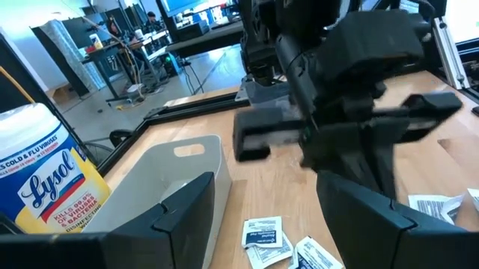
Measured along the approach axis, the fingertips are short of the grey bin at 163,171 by 11.1 inches.
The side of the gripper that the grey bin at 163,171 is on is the left.
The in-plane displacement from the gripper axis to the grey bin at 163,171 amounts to 5.9 inches left and 5.8 inches down.
